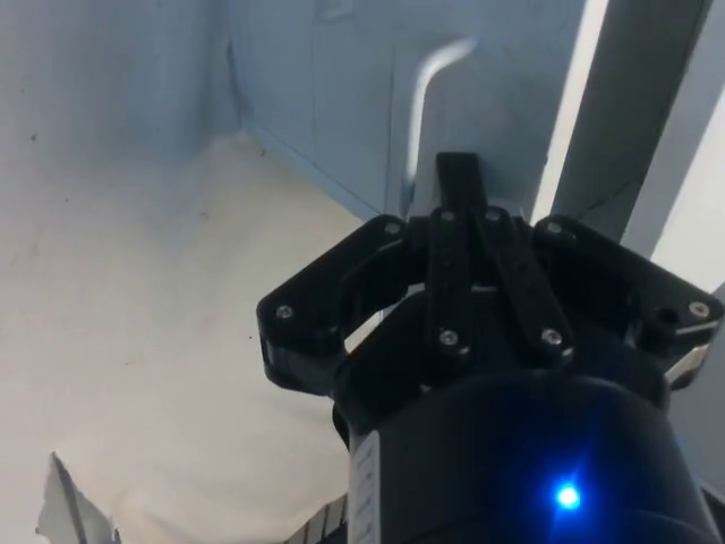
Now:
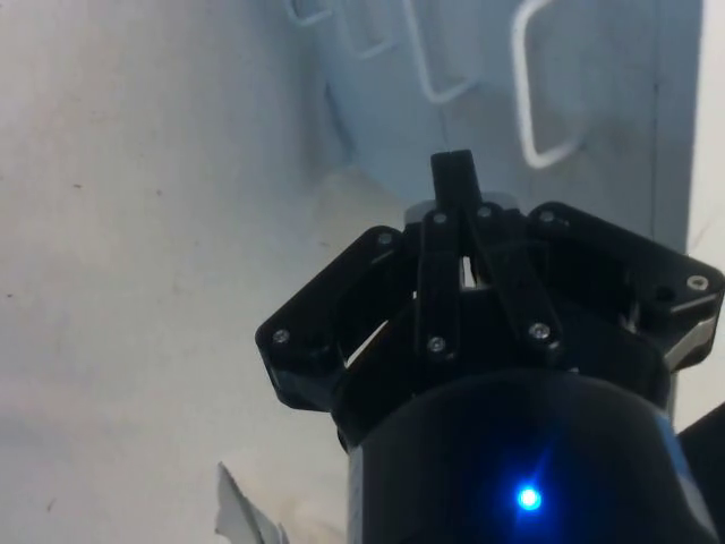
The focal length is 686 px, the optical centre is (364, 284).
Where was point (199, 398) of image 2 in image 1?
[42, 378]
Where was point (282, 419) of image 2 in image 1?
[128, 403]
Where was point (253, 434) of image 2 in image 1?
[94, 420]
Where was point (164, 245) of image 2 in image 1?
[30, 198]
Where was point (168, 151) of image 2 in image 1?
[52, 89]
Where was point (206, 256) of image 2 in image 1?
[76, 216]
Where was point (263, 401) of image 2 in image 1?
[111, 383]
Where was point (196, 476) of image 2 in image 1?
[24, 468]
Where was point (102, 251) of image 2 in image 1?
out of view
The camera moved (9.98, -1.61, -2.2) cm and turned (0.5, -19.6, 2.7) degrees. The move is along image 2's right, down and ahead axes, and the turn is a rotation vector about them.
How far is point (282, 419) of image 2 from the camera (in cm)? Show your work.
Match in image 1: (128, 403)
Lens distortion: small
Corrected for the turn = (128, 403) rotated by (-0.5, 19.6, -2.7) degrees = (377, 408)
Shift in x = 377 - 282 = 95 px
Pixels from centre = 377 - 364 = 13 px
Depth = (focal length * move right - pixels from centre * move ahead) / shift = (686 * 9.98 - 13 * (-2.2)) / 95 = (6846.28 - (-28.6)) / 95 = 6874.88 / 95 = 72.4 cm
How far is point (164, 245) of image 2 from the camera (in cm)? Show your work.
Match in image 1: (30, 198)
Lens distortion: small
Corrected for the turn = (30, 198) rotated by (-0.5, 19.6, -2.7) degrees = (285, 221)
Shift in x = 285 - 164 = 121 px
Pixels from centre = 285 - 364 = -79 px
Depth = (focal length * move right - pixels from centre * move ahead) / shift = (686 * 9.98 - (-79) * (-2.2)) / 121 = (6846.28 - 173.8) / 121 = 6672.48 / 121 = 55.1 cm
